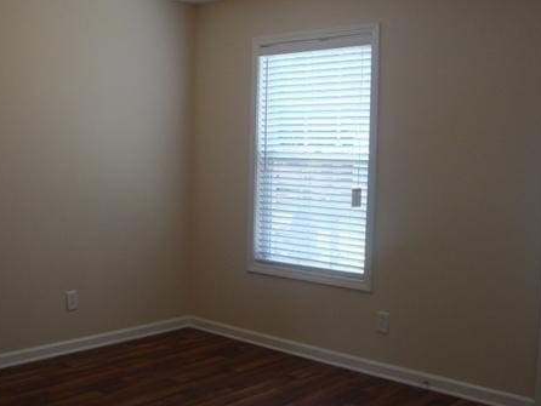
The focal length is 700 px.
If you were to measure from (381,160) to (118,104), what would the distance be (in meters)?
1.91

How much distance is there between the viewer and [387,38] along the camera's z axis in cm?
437

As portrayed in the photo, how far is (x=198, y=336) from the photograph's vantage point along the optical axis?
5.30m

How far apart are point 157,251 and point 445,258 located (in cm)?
223

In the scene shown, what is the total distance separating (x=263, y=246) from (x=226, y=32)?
5.37 feet

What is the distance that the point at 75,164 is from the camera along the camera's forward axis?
15.5 ft

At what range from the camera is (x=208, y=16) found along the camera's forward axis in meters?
5.37

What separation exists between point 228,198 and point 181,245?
0.56 meters

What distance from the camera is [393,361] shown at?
14.5 feet

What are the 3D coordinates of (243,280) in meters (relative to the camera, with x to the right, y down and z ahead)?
(-0.21, 0.58, 5.25)

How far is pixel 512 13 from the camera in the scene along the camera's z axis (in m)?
3.87

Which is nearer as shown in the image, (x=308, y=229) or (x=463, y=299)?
(x=463, y=299)

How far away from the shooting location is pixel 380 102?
4.41 meters

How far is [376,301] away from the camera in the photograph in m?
4.48

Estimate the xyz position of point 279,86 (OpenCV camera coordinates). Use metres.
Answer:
(0.06, -0.82, 4.96)

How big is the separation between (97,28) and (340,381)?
2.85 metres

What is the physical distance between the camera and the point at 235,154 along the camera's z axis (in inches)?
207

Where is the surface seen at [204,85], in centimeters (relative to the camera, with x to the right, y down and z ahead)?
(-51, -91, 544)

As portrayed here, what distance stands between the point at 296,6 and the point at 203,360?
2495mm

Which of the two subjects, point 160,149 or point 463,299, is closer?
point 463,299
